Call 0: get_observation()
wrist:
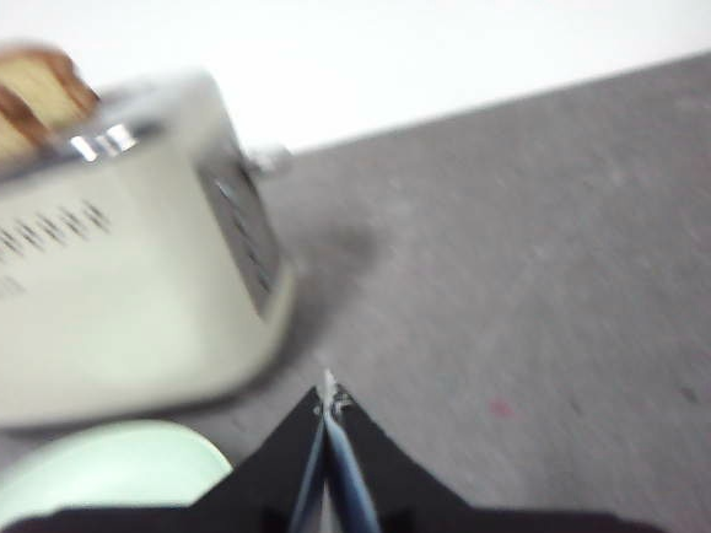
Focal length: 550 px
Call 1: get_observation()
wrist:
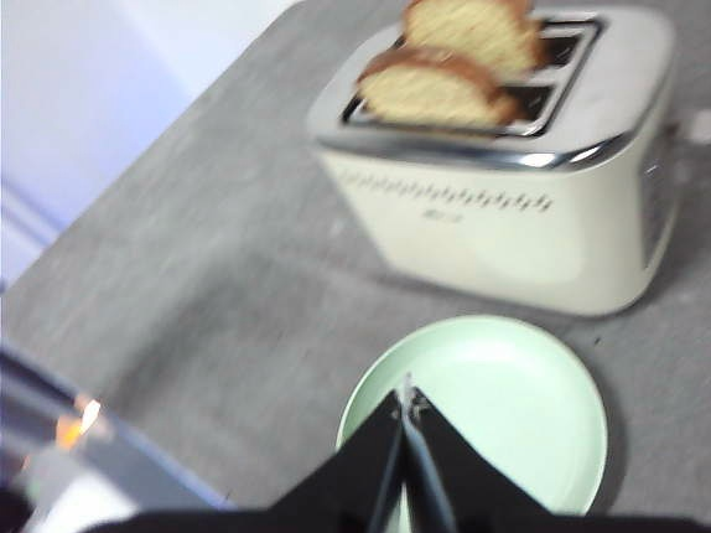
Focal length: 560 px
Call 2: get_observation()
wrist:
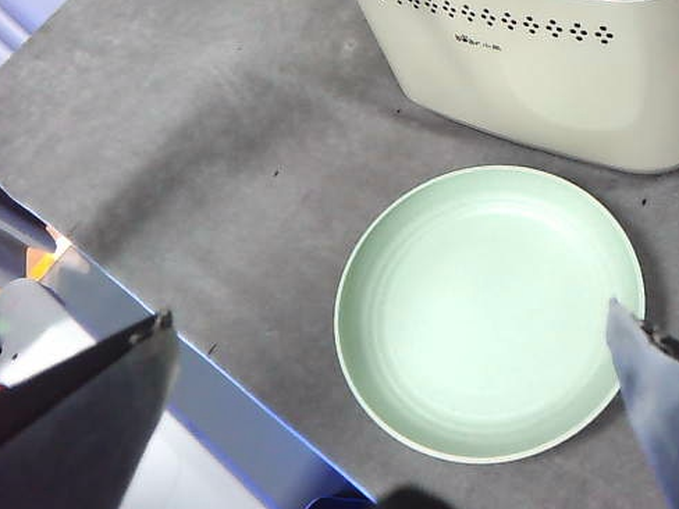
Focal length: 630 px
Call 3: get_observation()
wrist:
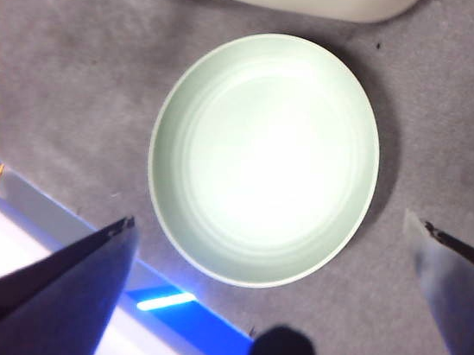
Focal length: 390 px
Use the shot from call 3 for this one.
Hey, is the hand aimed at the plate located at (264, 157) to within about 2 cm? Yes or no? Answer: No
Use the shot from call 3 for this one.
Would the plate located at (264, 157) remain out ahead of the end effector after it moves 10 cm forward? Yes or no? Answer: Yes
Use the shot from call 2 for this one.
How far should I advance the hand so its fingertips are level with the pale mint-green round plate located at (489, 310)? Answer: 24.8 cm ahead.
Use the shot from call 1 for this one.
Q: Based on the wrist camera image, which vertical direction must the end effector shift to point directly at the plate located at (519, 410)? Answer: It has to go down to point at the plate located at (519, 410).
